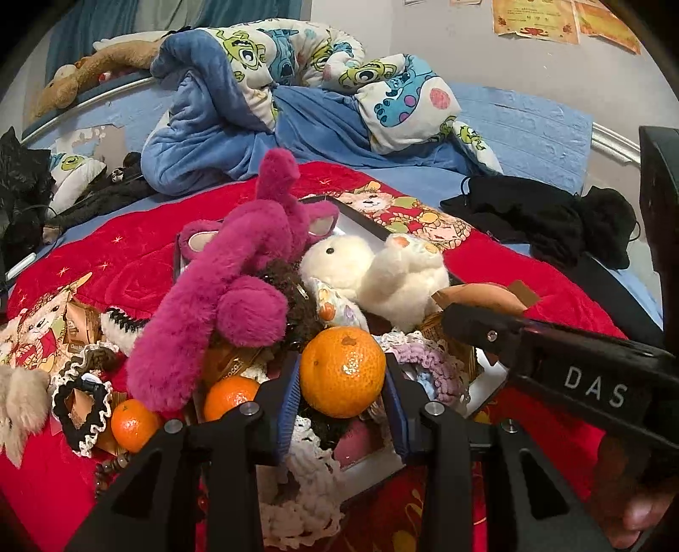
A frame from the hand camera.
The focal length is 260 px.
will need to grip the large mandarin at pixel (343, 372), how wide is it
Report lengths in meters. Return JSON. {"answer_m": 0.035}
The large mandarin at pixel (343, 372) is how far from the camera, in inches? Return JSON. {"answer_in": 3.8}
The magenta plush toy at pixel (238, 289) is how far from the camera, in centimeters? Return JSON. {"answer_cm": 12.9}
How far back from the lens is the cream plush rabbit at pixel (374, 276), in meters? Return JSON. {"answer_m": 0.157}
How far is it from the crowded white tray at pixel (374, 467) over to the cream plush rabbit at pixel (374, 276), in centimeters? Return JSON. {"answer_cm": 11.0}
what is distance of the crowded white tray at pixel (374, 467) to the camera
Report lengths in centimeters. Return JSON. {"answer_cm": 11.2}
